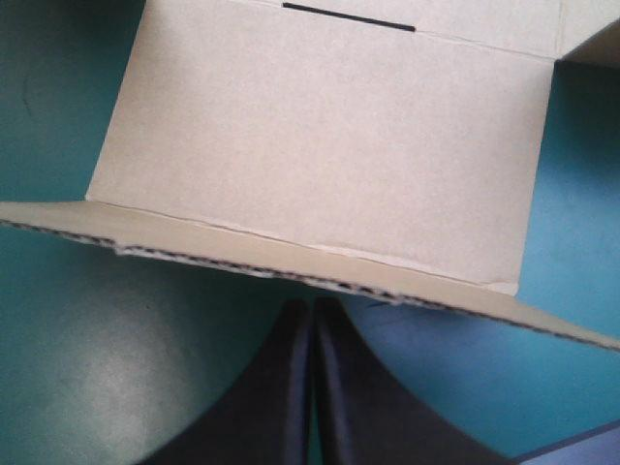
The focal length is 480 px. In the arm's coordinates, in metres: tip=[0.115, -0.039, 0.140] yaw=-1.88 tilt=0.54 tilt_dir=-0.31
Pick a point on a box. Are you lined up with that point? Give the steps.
Box: pixel (324, 144)
Spot straight below the gripper: (311, 320)
Gap right in the image ≈ 0.008 m
Gap up in the image ≈ 0.072 m
Image right, in the arm's axes = (cos(yaw), sin(yaw)) = (cos(-1.88), sin(-1.88)) = (-0.304, -0.953)
Image up, in the arm's axes = (-sin(yaw), cos(yaw)) = (0.953, -0.304)
Move = gap right × image right + gap up × image up = 0.008 × (-0.304, -0.953) + 0.072 × (0.953, -0.304) = (0.066, -0.030) m
New position = tip + move = (0.115, -0.039) + (0.066, -0.030) = (0.181, -0.069) m
Length of the move = √(0.066² + (-0.030)²) = 0.072 m
Lined up (within 0.02 m)? 0.072 ≥ 0.02, so no
